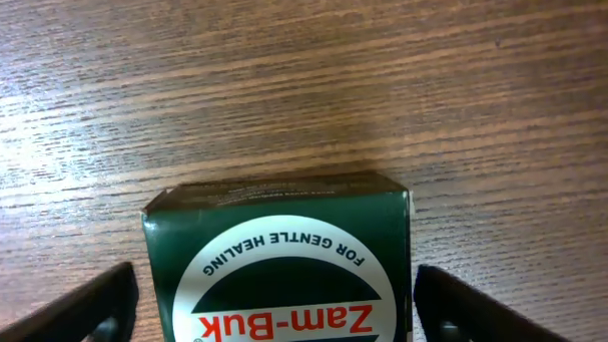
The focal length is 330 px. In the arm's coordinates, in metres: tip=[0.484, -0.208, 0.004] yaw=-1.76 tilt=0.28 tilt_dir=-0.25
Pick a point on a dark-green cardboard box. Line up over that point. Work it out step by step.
Dark-green cardboard box: at (279, 253)
Where the gripper would land: (283, 279)
Offset right in the picture: about -0.001 m
Offset up in the picture: about 0.016 m
Picture right, in the arm's axes = (cos(yaw), sin(yaw)) = (cos(-1.76), sin(-1.76)) = (-0.188, -0.982)
Picture up, in the arm's axes = (-sin(yaw), cos(yaw)) = (0.982, -0.188)
Move = offset right * picture right + offset up * picture up = -0.001 * (-0.188, -0.982) + 0.016 * (0.982, -0.188) = (0.016, -0.002) m
Goal = tip + move = (0.484, -0.208) + (0.016, -0.002) = (0.500, -0.210) m
Length of the move = sqrt(0.016^2 + (-0.002)^2) = 0.016 m
Lined up before moving (within 0.02 m)? 0.016 < 0.02, so yes
